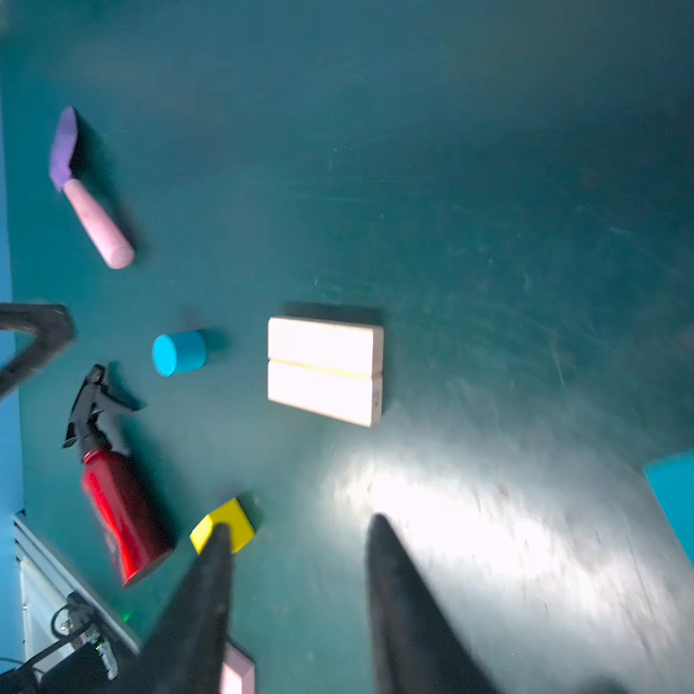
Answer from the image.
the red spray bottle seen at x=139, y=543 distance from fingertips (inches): 12.4
